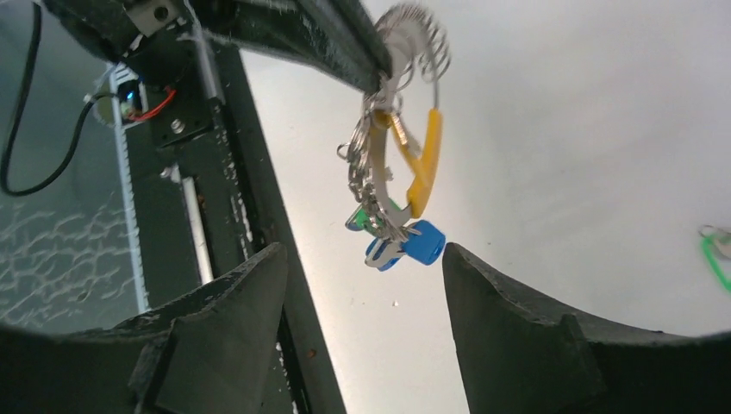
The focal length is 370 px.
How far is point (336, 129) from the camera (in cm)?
39.0
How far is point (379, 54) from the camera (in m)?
0.13
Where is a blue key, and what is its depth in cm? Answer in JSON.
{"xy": [425, 243], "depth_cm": 17.4}
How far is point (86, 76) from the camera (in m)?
0.47
